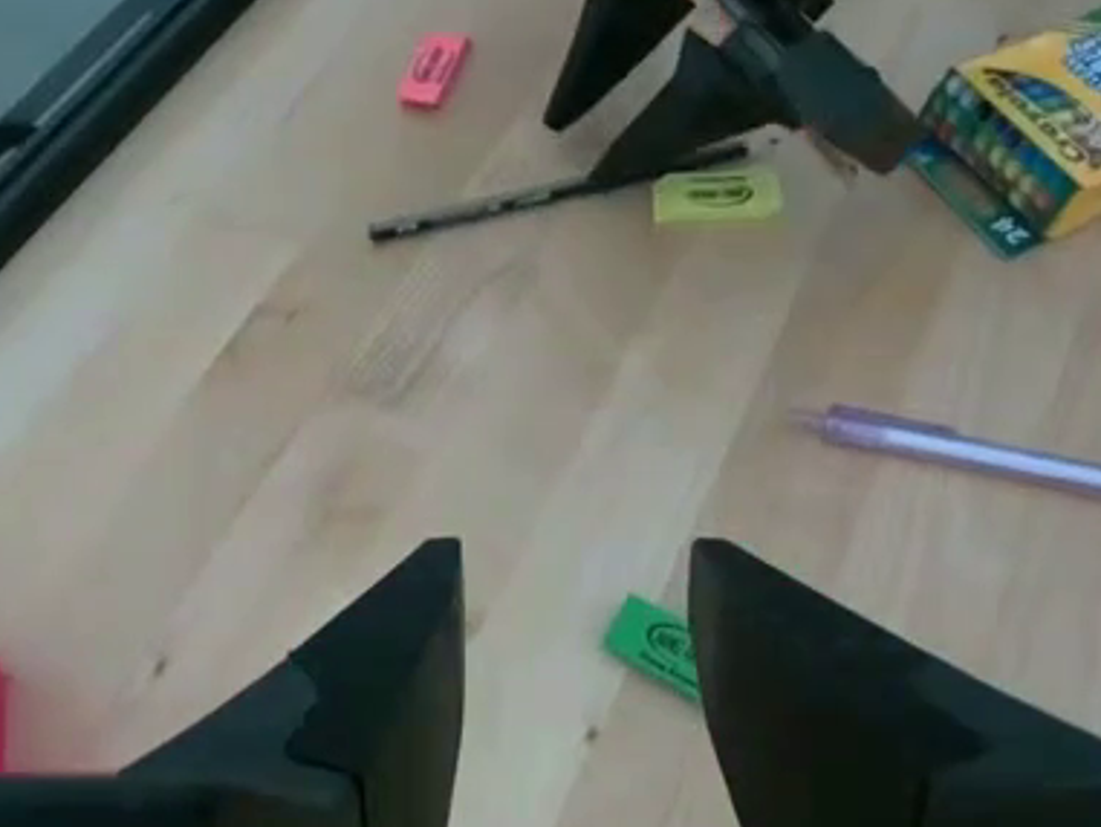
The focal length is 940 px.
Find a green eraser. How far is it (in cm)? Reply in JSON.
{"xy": [657, 649], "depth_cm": 28.0}
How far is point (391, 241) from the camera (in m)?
0.378
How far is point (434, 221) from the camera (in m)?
0.379
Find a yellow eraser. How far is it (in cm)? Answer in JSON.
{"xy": [712, 198], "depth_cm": 37.2}
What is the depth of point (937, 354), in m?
0.330
